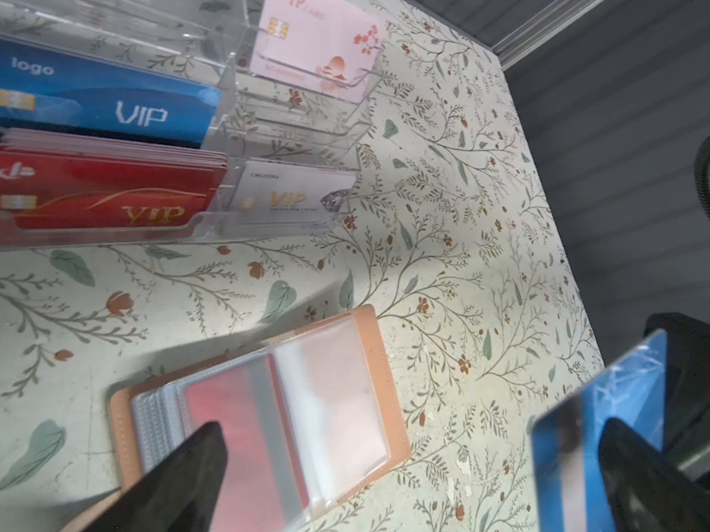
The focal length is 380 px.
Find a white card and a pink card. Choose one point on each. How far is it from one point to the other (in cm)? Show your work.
White card: pixel (291, 195), depth ≈ 26.1 cm
Pink card: pixel (321, 36), depth ≈ 24.3 cm
Difference across the image ≈ 9.8 cm
Depth difference = 26.1 - 24.3 = 1.8 cm
Total distance = √(difference across the image² + depth difference²) = √(9.8² + 1.8²) = 10.0 cm
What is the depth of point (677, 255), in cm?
62.1
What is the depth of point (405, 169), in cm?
41.9
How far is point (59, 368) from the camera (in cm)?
17.7
